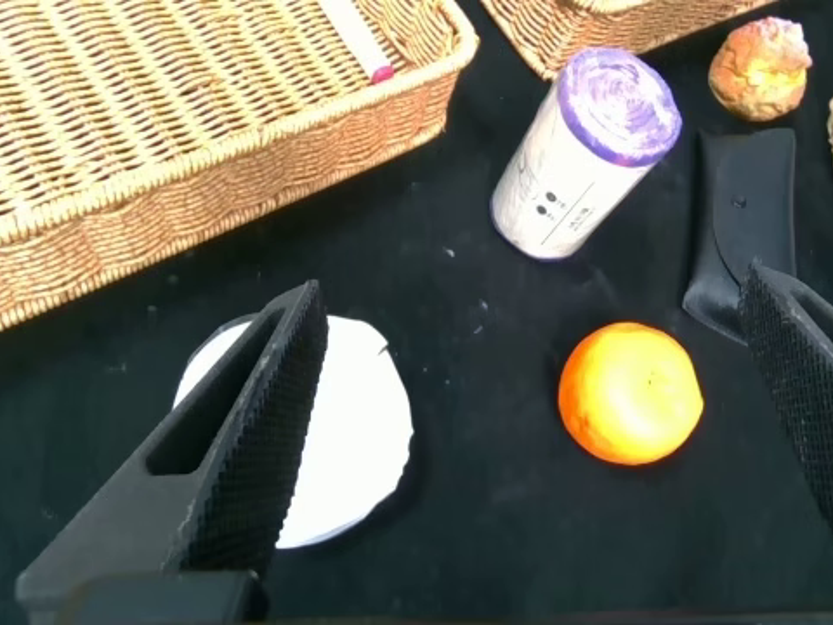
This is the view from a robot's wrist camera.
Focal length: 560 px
Q: Going straight to the orange at (630, 391) from the lid, does the wrist move toward the image's left or right side?
[A] right [B] left
A: [A] right
Q: Suppose the orange at (630, 391) was accidentally set down in the lid's spot. To return it, should it go left or right in this view?
[A] left [B] right
A: [B] right
